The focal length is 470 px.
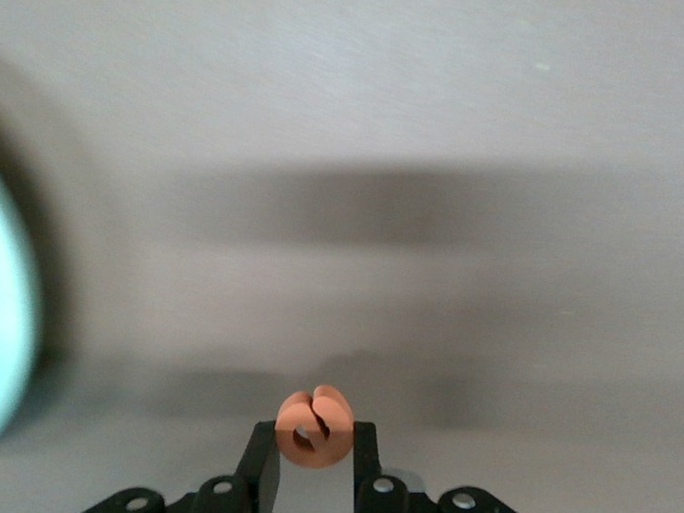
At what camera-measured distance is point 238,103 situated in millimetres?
173

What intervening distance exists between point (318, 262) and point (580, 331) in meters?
0.11

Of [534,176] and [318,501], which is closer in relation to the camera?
[534,176]

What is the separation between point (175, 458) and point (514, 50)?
0.729ft

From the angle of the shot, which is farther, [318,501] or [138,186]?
[318,501]

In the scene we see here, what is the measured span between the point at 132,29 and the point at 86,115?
0.04 m

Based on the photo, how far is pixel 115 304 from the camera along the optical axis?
19.7 centimetres

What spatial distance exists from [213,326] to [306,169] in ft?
0.25

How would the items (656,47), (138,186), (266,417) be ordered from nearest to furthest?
(656,47) < (138,186) < (266,417)

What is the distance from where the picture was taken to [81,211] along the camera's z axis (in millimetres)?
187

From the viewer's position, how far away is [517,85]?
16.3 centimetres

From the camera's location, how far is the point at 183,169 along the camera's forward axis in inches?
7.11

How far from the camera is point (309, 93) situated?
0.557 ft

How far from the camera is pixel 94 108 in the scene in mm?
177

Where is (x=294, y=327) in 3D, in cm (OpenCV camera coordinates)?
(-2.0, 3.0, 19.4)

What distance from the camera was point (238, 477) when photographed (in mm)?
120

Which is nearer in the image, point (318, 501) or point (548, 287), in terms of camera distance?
point (548, 287)

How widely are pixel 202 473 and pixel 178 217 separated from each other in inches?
4.84

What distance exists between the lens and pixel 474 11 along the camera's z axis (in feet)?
0.52

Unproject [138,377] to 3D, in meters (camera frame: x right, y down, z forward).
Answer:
(-0.091, 0.054, 0.206)

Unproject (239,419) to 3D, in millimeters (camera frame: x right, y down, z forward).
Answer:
(-46, 74, 208)

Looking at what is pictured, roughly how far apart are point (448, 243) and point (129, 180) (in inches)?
4.97

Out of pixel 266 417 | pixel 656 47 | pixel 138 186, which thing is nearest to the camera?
pixel 656 47
